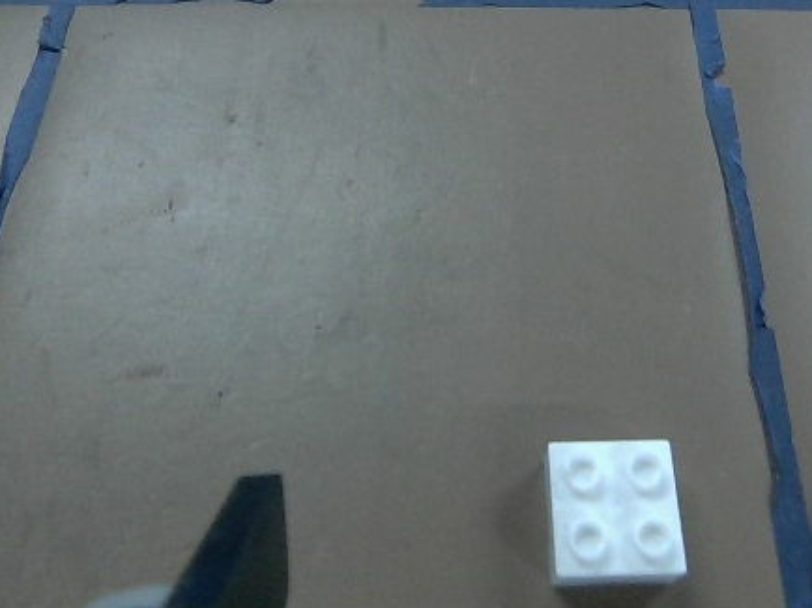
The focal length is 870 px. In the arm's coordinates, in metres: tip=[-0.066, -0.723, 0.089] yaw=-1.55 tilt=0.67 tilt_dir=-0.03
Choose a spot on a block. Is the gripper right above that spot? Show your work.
Block: at (612, 489)
Where the gripper would land: (518, 562)
Error right in the image ≈ 0.023 m
Error up in the image ≈ 0.014 m
Image right, in the arm's axes = (cos(yaw), sin(yaw)) = (cos(-1.55), sin(-1.55)) = (0.021, -1.000)
Image up, in the arm's axes = (-sin(yaw), cos(yaw)) = (1.000, 0.021)
Move = error right × image right + error up × image up = 0.023 × (0.021, -1.000) + 0.014 × (1.000, 0.021) = (0.014, -0.023) m
New position = tip + move = (-0.066, -0.723) + (0.014, -0.023) = (-0.052, -0.746) m
Length of the move = √(0.014² + (-0.023)²) = 0.027 m
Lined up (within 0.02 m)? 0.027 ≥ 0.02, so no
